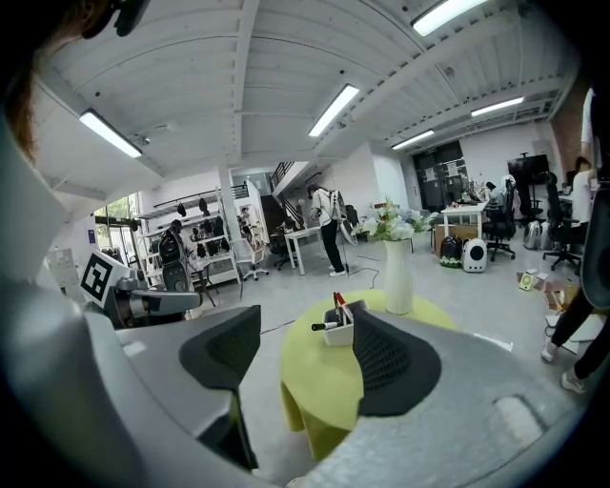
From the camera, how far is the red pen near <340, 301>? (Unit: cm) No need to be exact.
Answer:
It's about 39 cm away.
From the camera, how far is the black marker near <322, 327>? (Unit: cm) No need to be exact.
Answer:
It's about 31 cm away.
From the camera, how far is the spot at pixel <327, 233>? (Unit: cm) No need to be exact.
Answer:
It's about 213 cm away.
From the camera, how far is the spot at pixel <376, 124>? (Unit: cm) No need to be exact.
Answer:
It's about 263 cm away.
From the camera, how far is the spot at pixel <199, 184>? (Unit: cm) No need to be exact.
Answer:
It's about 589 cm away.
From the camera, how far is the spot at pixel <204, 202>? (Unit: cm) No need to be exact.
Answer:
It's about 237 cm away.
